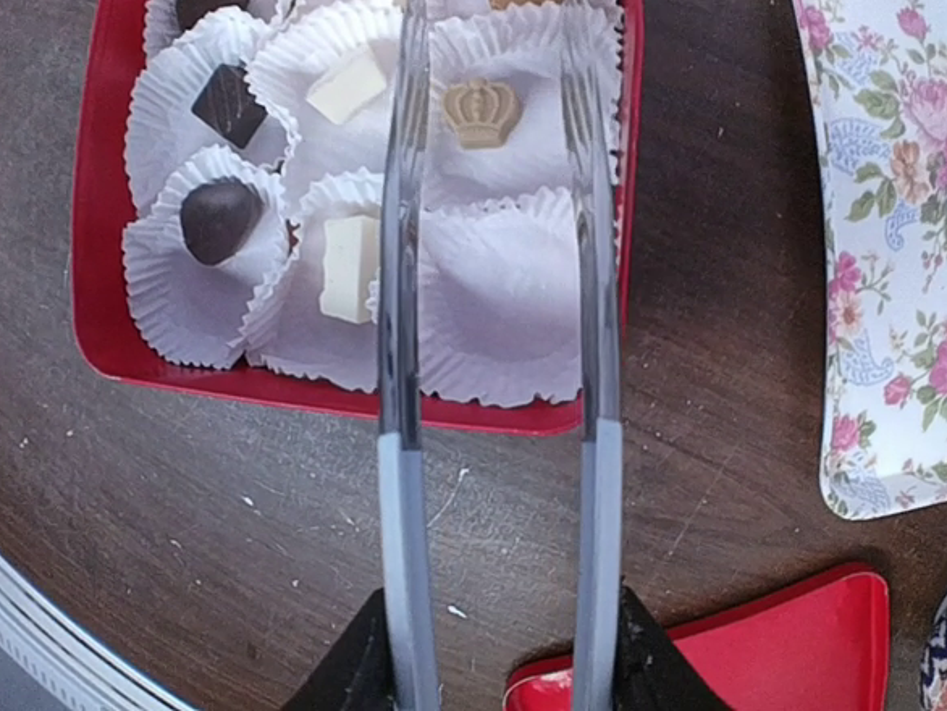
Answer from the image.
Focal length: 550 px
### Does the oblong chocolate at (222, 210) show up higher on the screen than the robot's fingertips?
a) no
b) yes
b)

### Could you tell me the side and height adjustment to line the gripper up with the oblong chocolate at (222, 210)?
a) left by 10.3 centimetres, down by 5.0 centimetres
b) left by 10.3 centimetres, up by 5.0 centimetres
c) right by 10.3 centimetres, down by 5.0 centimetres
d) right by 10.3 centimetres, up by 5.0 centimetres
b)

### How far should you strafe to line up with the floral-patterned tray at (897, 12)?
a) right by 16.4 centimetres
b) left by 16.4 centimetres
a)

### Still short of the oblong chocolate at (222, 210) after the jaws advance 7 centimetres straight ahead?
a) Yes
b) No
a)

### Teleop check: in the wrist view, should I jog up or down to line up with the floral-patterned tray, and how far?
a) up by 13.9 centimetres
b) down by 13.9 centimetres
a)

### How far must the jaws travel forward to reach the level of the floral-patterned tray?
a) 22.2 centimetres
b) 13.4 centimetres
b)

